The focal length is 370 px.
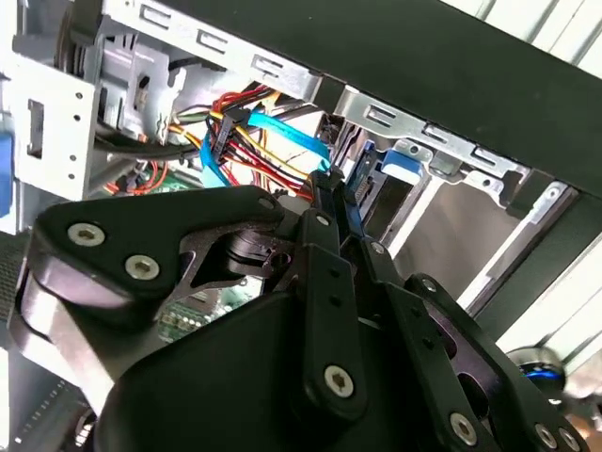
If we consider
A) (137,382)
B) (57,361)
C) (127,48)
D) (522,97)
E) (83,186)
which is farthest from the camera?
(127,48)

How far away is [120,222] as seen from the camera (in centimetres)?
7.8

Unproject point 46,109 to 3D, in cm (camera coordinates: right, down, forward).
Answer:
(-11.1, -5.0, 16.2)

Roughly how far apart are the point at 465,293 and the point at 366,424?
0.437 feet

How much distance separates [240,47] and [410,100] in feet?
0.215

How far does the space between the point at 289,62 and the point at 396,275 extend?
0.086 metres

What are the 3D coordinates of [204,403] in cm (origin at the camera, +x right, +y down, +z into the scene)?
(-1.5, 2.8, 5.8)

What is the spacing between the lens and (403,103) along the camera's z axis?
0.136 meters

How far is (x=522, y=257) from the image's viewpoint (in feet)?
0.533

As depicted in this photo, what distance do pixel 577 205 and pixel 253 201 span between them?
129mm

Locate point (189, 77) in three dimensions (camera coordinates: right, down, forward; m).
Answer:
(-0.090, -0.120, 0.303)

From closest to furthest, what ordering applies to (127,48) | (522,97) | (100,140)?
1. (522,97)
2. (100,140)
3. (127,48)

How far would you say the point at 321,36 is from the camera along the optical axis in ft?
0.421

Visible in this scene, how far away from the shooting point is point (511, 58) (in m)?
0.125

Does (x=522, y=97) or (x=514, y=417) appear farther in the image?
(x=522, y=97)

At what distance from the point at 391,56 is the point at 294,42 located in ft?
0.112

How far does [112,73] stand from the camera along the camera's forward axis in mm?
299

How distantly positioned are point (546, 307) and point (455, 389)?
38.1 cm

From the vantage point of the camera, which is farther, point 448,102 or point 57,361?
point 448,102

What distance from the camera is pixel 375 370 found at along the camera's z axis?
8.1 cm

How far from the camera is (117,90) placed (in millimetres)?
306

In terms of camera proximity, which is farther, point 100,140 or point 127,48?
point 127,48

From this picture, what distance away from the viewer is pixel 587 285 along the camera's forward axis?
1.194 feet
